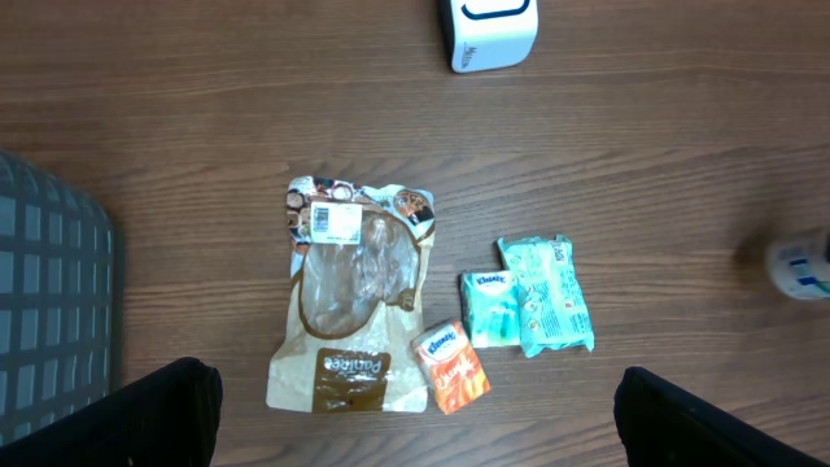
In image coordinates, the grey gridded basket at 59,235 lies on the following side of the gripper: left.
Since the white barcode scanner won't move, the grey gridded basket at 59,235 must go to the right in the image to meet it.
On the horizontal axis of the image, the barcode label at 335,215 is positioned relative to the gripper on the left.
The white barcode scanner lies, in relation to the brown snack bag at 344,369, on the right side of it in the image.
